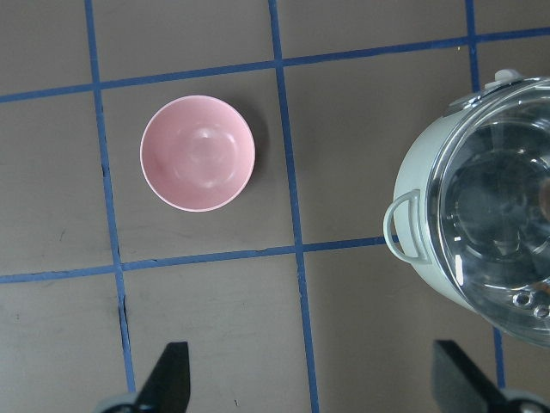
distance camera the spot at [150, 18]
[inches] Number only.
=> 20.1
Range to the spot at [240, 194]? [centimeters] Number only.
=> 51.2
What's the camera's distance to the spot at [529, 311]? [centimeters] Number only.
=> 38.8
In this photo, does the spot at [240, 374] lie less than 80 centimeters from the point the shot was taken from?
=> yes
